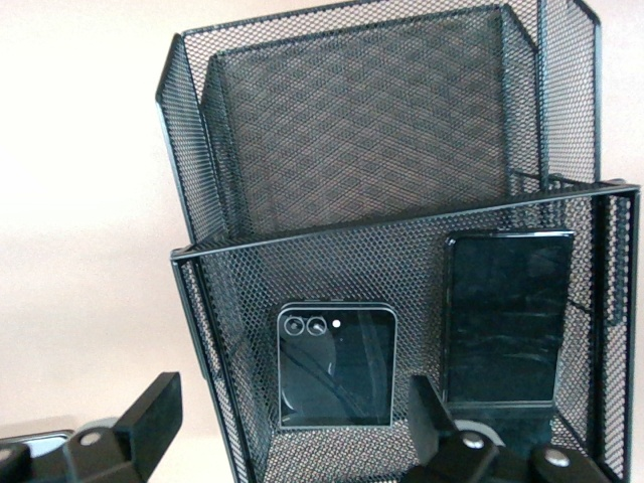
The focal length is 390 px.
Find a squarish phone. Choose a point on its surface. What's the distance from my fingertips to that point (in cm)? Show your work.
Where the fingertips would meet: at (298, 384), depth ≈ 16.4 cm
Squarish phone: at (337, 367), depth ≈ 24.6 cm
Forward = object depth − fingertip depth = 24.6 − 16.4 = 8.2 cm
Right of the fingertips ≈ 1.9 cm
Down from the fingertips ≈ 1.9 cm
Distance = √(forward² + right² + down²) = √(8.2² + 1.9² + 1.9²) = 8.6 cm
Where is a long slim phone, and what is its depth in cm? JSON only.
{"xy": [507, 318], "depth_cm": 23.1}
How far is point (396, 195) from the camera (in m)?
0.353
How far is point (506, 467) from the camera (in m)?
0.101
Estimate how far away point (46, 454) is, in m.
0.108
